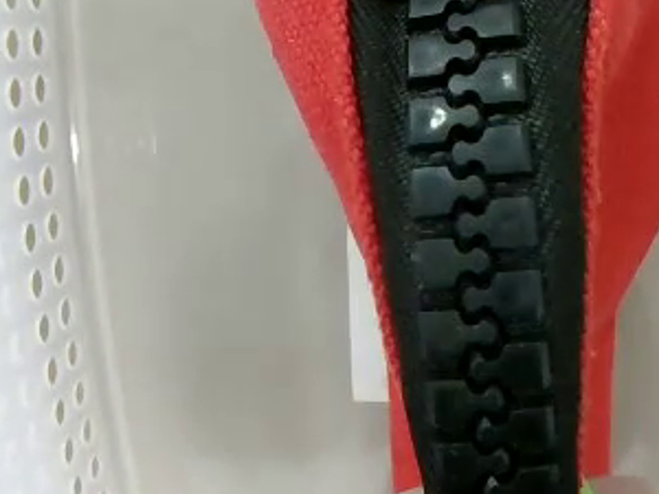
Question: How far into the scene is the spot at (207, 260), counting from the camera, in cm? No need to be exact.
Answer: around 22 centimeters

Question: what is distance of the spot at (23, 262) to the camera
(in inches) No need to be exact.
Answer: around 8 inches

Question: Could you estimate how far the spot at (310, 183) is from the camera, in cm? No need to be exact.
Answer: around 20 centimeters

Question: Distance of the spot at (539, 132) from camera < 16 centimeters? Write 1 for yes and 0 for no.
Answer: 1

